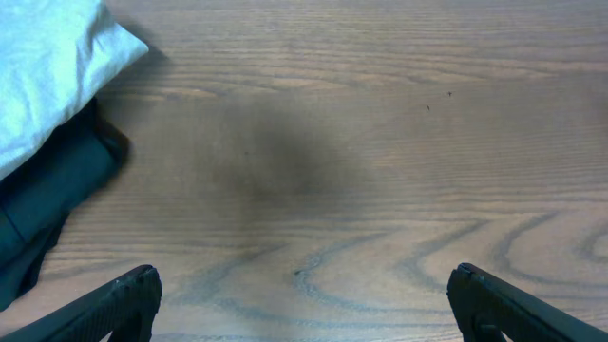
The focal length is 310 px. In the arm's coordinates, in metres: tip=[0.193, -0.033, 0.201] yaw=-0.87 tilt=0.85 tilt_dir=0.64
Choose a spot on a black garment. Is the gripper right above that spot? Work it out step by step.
Black garment: pixel (47, 199)
Where the gripper would land: (289, 293)
Error right in the image ~ -0.202 m
Error up in the image ~ 0.068 m
Image right, in the arm's axes = (cos(yaw), sin(yaw)) = (cos(-0.87), sin(-0.87)) = (0.645, -0.764)
Image up, in the arm's axes = (-sin(yaw), cos(yaw)) = (0.764, 0.645)
Move = error right * image right + error up * image up = -0.202 * (0.645, -0.764) + 0.068 * (0.764, 0.645) = (-0.078, 0.198) m
Target = tip + move = (0.193, -0.033) + (-0.078, 0.198) = (0.115, 0.165) m
Length of the move = sqrt((-0.078)**2 + 0.198**2) = 0.213 m
Lined up (within 0.02 m)? 0.213 >= 0.02, so no
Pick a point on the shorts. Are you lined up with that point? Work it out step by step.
Shorts: pixel (43, 70)
Where the gripper would land: (289, 293)
Error right in the image ~ -0.189 m
Error up in the image ~ 0.149 m
Image right, in the arm's axes = (cos(yaw), sin(yaw)) = (cos(-0.87), sin(-0.87)) = (0.645, -0.764)
Image up, in the arm's axes = (-sin(yaw), cos(yaw)) = (0.764, 0.645)
Move = error right * image right + error up * image up = -0.189 * (0.645, -0.764) + 0.149 * (0.764, 0.645) = (-0.008, 0.241) m
Target = tip + move = (0.193, -0.033) + (-0.008, 0.241) = (0.185, 0.208) m
Length of the move = sqrt((-0.008)**2 + 0.241**2) = 0.241 m
Lined up (within 0.02 m)? 0.241 >= 0.02, so no
